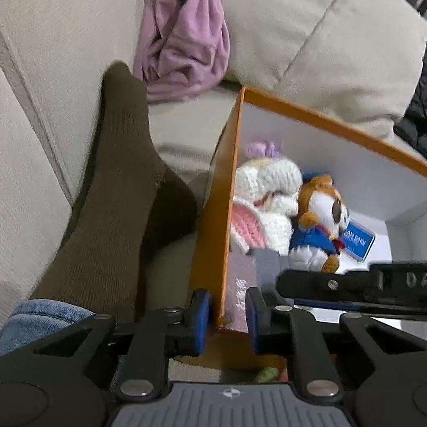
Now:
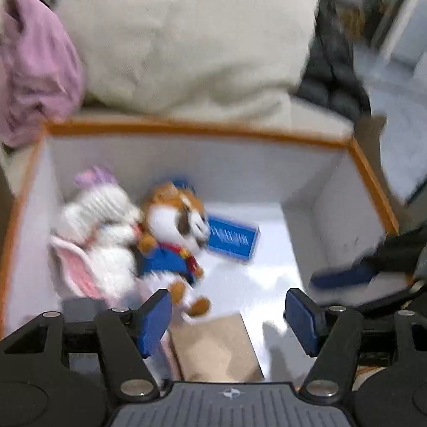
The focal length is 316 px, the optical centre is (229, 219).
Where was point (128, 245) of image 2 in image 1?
[290, 217]
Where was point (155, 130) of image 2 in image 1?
[331, 127]
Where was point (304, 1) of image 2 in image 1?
[418, 47]
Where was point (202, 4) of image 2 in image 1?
[343, 26]
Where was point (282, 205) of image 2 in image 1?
[386, 222]
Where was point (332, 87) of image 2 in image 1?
[421, 129]
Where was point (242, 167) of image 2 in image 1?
[375, 178]
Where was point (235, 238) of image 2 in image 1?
[355, 238]
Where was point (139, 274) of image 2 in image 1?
[291, 246]
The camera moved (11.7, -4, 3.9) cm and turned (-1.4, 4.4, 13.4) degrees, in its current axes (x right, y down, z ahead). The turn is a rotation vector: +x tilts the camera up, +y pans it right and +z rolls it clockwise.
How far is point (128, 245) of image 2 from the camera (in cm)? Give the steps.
Match in image 1: (290, 217)
Lens distortion: too large to triangulate
Estimated depth ≈ 25.7 cm
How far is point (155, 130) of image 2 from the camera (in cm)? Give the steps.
Match in image 1: (331, 127)
Lens distortion: too large to triangulate
Estimated depth ≈ 25.7 cm
